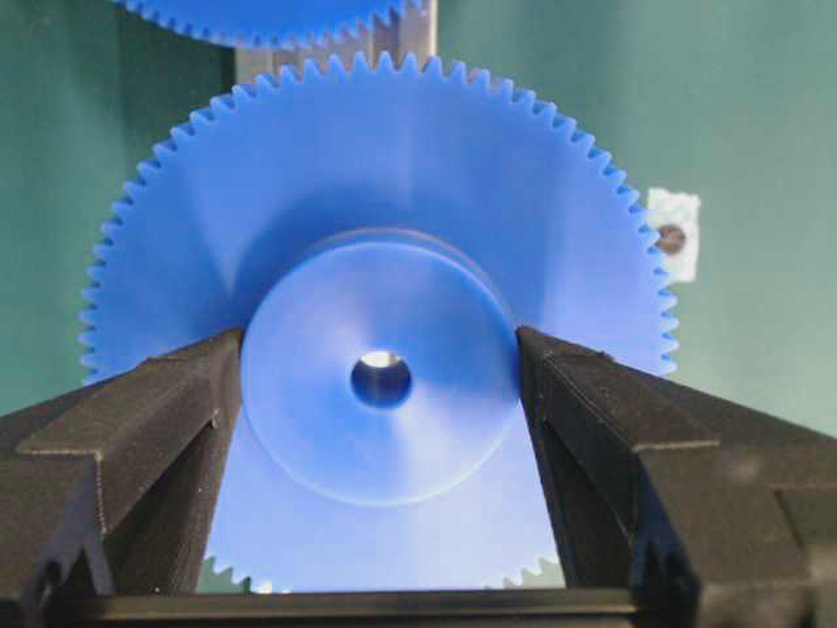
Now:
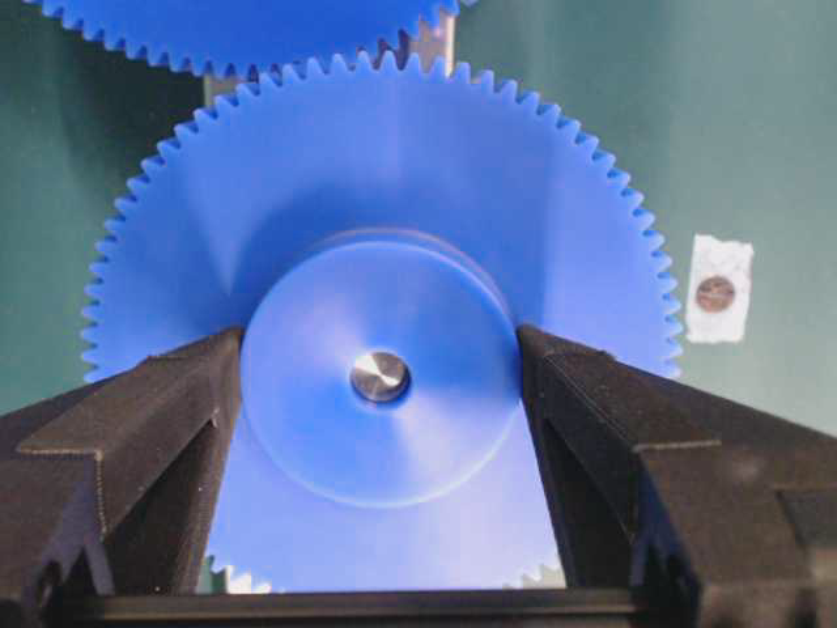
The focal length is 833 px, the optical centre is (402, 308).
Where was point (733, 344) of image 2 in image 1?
[686, 284]
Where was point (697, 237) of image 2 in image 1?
[652, 190]
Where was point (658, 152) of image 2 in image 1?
[615, 117]
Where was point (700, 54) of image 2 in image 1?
[646, 33]
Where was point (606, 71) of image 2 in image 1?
[568, 49]
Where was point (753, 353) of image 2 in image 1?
[705, 293]
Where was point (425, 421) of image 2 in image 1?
moved
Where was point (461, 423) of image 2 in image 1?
moved
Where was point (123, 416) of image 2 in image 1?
on the gripper
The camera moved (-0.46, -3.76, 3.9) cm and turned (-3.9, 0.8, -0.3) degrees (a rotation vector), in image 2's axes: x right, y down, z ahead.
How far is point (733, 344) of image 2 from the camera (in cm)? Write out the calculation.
In image 1: (686, 284)
Lens distortion: small
Without the rotation = (686, 284) rotated by (3.9, -0.8, 0.3) degrees = (675, 229)
Parallax in y = 229 − 344 = -115 px
Pixels from centre = 229 − 308 = -79 px
Depth = (focal length × move down − pixels from centre × move ahead) ÷ parallax = (833 × (-3.76) − (-79) × 3.9) ÷ (-115) = (-3132.08 − (-308.1)) ÷ (-115) = -2823.98 ÷ (-115) = 24.6 cm
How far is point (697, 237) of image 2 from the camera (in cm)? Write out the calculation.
In image 1: (652, 190)
Lens distortion: small
Without the rotation = (652, 190) rotated by (3.9, -0.8, 0.3) degrees = (643, 133)
Parallax in y = 133 − 237 = -104 px
Pixels from centre = 133 − 308 = -175 px
Depth = (focal length × move down − pixels from centre × move ahead) ÷ parallax = (833 × (-3.76) − (-175) × 3.9) ÷ (-104) = (-3132.08 − (-682.5)) ÷ (-104) = -2449.58 ÷ (-104) = 23.6 cm
